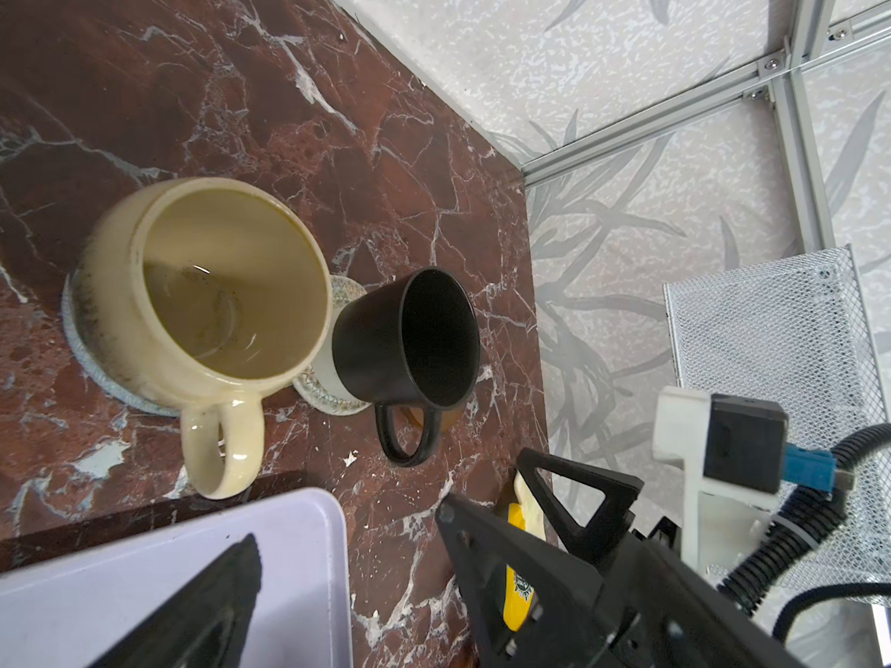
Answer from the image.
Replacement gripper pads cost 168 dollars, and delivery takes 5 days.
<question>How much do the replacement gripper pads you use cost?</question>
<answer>The replacement gripper pads cost 168 dollars.</answer>
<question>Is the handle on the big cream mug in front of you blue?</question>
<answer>No, it's cream.</answer>
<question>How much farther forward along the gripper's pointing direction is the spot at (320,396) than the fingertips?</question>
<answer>Estimated 7.3 inches.</answer>
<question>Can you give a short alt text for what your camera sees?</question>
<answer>Two mugs stand on a reddish-brown marbled surface near a pale lavender tray and a robot gripper.</answer>
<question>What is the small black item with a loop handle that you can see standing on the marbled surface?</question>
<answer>A black mug.</answer>
